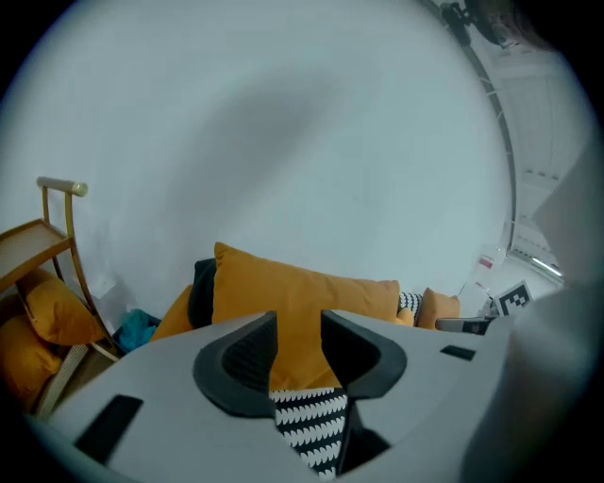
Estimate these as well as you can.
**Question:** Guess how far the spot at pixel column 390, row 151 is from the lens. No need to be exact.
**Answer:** 36 centimetres

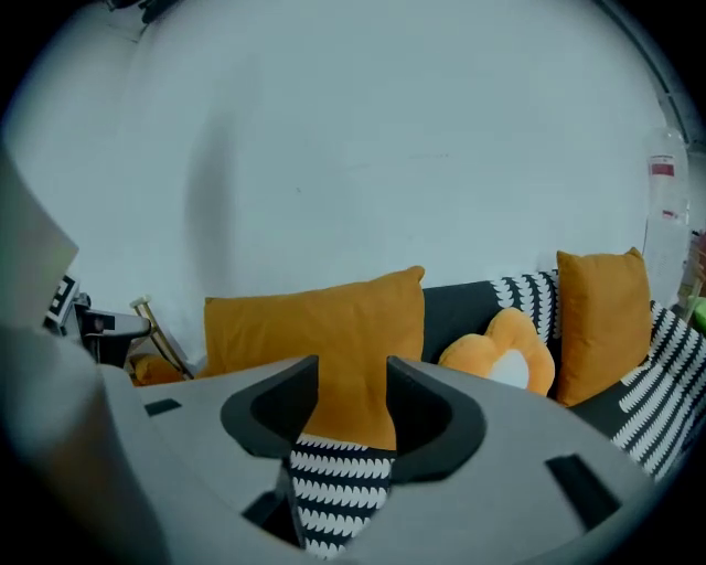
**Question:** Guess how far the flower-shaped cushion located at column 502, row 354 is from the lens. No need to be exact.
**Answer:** 25 centimetres

